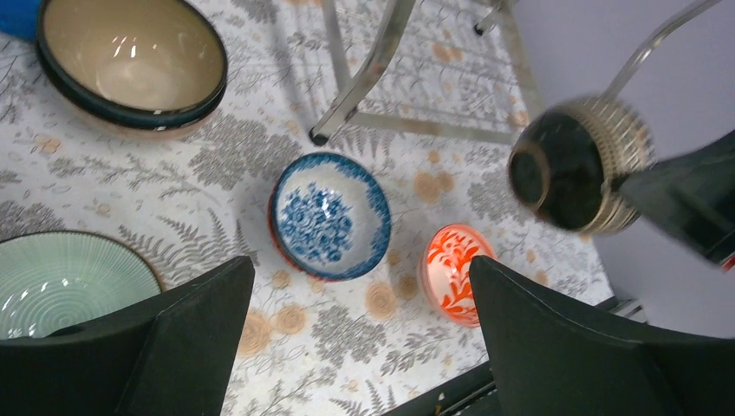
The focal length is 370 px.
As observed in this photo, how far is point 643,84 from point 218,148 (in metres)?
0.722

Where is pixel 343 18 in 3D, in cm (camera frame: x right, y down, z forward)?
(-3.7, -27.6, 52.9)

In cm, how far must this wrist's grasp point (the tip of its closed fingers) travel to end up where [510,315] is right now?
6.0

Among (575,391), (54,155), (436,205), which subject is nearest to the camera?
(575,391)

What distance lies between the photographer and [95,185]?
0.307 m

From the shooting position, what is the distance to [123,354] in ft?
0.227

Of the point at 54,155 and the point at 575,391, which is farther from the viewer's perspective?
the point at 54,155

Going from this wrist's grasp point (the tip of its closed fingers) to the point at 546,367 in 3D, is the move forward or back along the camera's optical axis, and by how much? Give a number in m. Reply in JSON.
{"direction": "back", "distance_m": 0.061}

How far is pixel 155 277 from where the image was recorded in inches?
9.72

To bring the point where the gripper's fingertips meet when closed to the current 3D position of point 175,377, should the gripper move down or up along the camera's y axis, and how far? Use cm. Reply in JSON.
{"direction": "down", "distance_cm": 2.1}

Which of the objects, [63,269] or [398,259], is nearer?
[63,269]

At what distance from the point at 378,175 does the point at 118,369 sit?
1.354 feet

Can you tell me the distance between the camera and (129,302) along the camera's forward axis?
250 mm

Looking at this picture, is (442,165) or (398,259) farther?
(442,165)

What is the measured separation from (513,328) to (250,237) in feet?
0.980

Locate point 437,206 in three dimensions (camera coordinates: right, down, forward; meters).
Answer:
(0.092, -0.007, 0.506)

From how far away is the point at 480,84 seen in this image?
25.86 inches

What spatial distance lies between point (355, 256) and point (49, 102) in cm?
29.3

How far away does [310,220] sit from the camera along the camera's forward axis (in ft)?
1.224

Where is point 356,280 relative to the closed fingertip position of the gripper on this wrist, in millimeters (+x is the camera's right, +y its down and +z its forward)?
(-12, 56, 258)

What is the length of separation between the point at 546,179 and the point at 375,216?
16.2 centimetres

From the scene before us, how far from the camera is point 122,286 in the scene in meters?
0.249

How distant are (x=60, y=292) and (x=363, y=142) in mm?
335

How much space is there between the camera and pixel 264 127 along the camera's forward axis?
40.7 centimetres

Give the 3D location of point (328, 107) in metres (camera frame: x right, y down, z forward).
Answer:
(-0.051, -0.129, 0.461)

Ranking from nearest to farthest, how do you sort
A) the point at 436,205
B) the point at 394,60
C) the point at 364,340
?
the point at 364,340, the point at 436,205, the point at 394,60

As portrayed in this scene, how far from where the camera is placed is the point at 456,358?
0.444 m
